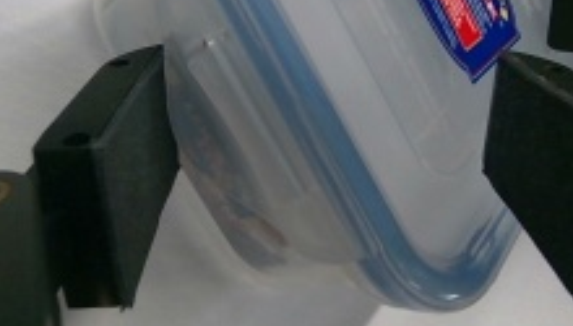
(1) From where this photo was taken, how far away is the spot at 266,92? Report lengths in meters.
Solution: about 0.084 m
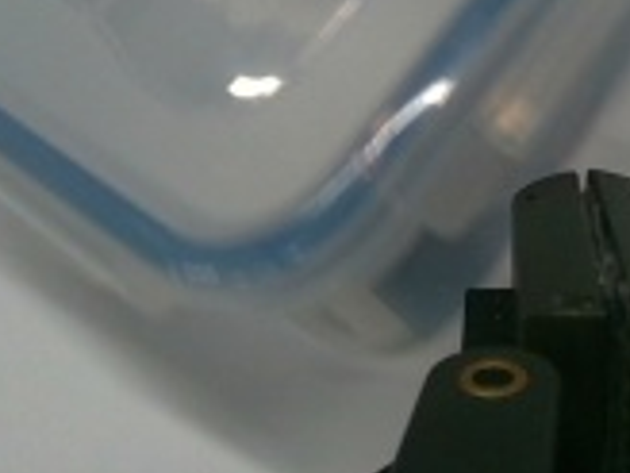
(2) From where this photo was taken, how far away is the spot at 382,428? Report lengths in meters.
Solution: about 0.133 m
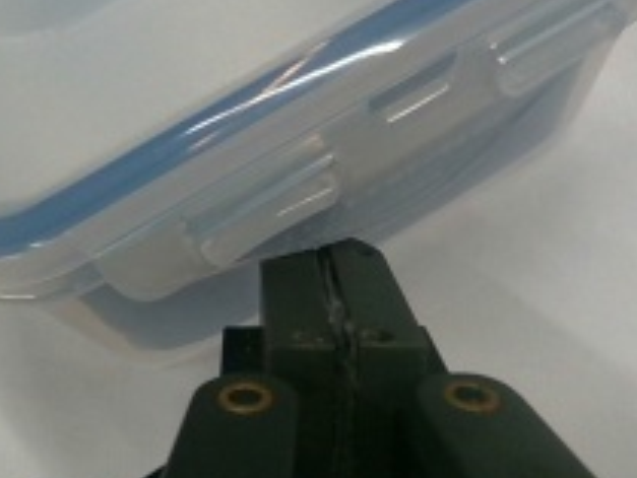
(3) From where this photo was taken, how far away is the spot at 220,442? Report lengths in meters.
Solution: about 0.064 m
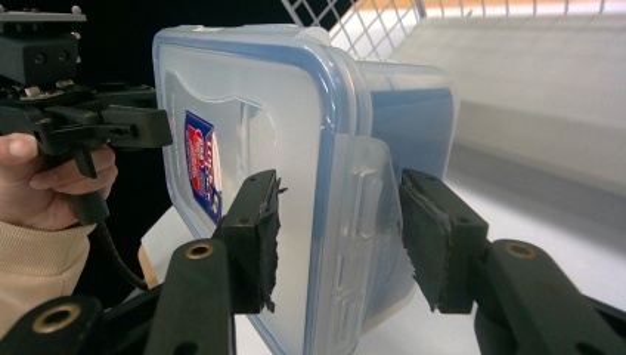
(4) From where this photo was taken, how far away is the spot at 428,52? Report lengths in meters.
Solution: about 0.356 m
